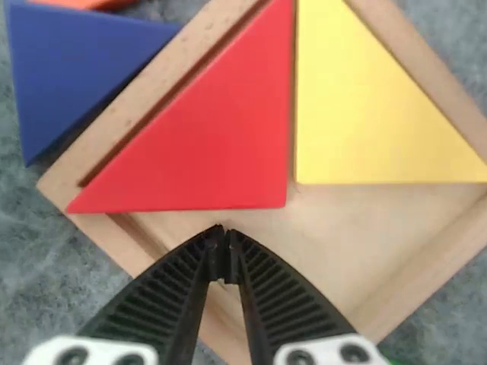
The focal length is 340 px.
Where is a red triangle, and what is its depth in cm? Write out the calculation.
Pixel: (211, 152)
Edges: (174, 100), (280, 205)
Apparent size = √((280 − 174)² + (205 − 100)²) = 149 px
Real size ≈ 5.4 cm
Depth = focal length × real size ÷ apparent size = 340 × 5.4 ÷ 149 = 12.3 cm
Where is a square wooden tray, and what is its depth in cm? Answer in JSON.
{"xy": [377, 246], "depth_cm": 13.5}
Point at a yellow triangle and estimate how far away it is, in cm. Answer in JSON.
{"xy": [369, 127], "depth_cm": 12.3}
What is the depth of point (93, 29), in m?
0.116
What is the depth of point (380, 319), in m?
0.130
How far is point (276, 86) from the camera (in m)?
0.122
